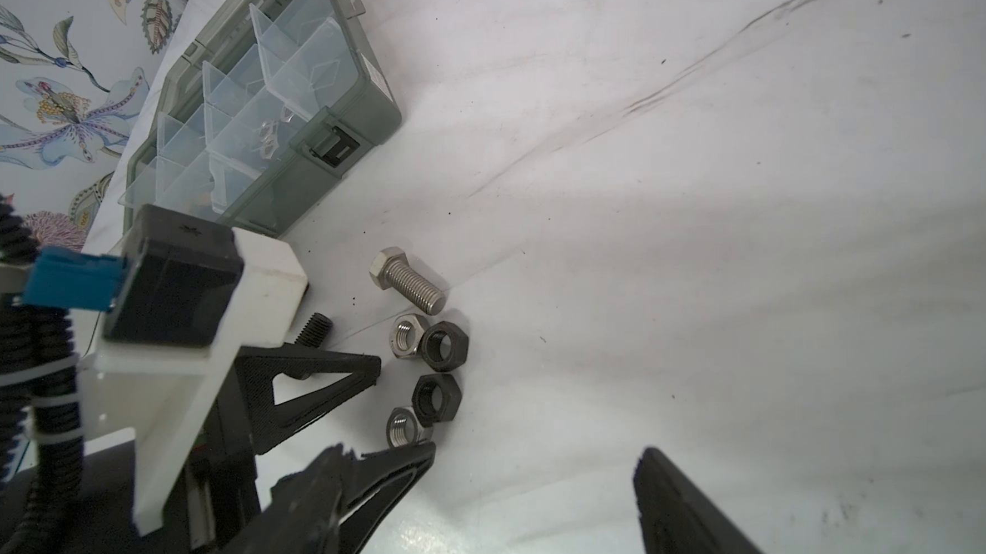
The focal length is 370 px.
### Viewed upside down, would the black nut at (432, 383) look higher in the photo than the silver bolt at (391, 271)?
yes

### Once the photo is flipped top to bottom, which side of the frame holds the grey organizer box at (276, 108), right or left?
left

